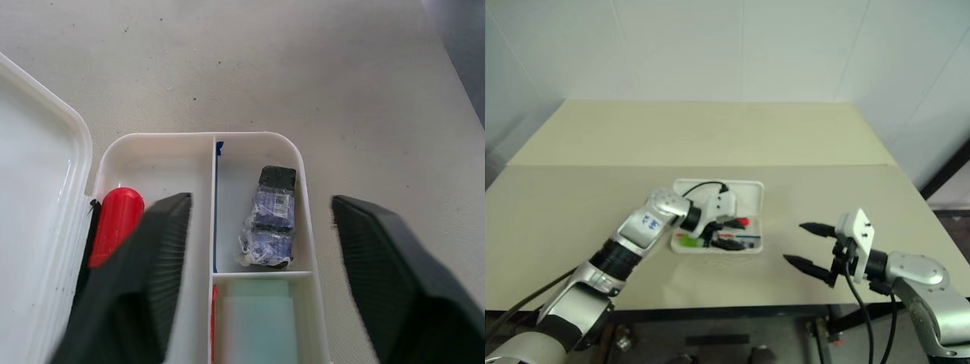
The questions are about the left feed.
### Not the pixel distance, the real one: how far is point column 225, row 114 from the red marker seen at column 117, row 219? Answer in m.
Best guess: 0.100 m.

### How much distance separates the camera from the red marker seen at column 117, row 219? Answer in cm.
The camera is 14.3 cm from the red marker seen at column 117, row 219.

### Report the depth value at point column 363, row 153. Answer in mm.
About 187 mm from the camera.

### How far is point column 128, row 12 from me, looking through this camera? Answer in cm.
It's roughly 25.8 cm from the lens.

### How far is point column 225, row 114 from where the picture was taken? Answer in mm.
202 mm, roughly.

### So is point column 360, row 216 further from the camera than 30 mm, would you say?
Yes

